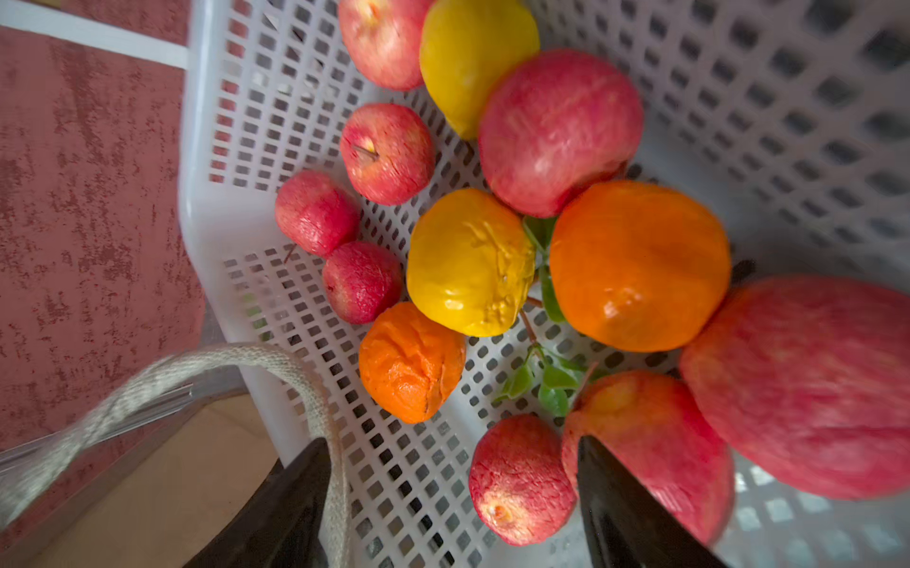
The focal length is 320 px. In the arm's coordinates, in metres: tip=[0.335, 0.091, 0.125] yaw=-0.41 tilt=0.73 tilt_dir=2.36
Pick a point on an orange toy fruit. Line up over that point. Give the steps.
Orange toy fruit: pixel (640, 247)
Where the gripper would land: (571, 339)
Offset right in the image ≈ 0.035 m
Offset up in the image ≈ 0.055 m
Image right, in the arm's axes = (cos(yaw), sin(yaw)) = (cos(-0.41), sin(-0.41)) = (0.917, -0.399)
Image up, in the arm's axes = (-sin(yaw), cos(yaw)) = (0.399, 0.917)
Move = offset right · image right + offset up · image up = 0.035 · (0.917, -0.399) + 0.055 · (0.399, 0.917) = (0.054, 0.036) m
Goal = tip + move = (0.335, 0.091) + (0.054, 0.036) = (0.389, 0.127) m
Length of the move = √(0.054² + 0.036²) = 0.065 m
Lined up before the move (within 0.02 m)? 0.065 ≥ 0.02, so no
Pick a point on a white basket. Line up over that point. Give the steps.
White basket: pixel (775, 85)
Where the gripper would land: (571, 339)
Offset right in the image ≈ 0.059 m
Offset up in the image ≈ 0.093 m
Image right, in the arm's axes = (cos(yaw), sin(yaw)) = (cos(-0.41), sin(-0.41)) = (0.917, -0.399)
Image up, in the arm's axes = (-sin(yaw), cos(yaw)) = (0.399, 0.917)
Move = offset right · image right + offset up · image up = 0.059 · (0.917, -0.399) + 0.093 · (0.399, 0.917) = (0.091, 0.062) m
Goal = tip + move = (0.335, 0.091) + (0.091, 0.062) = (0.426, 0.153) m
Length of the move = √(0.091² + 0.062²) = 0.110 m
Lined up before the move (within 0.02 m)? 0.110 ≥ 0.02, so no
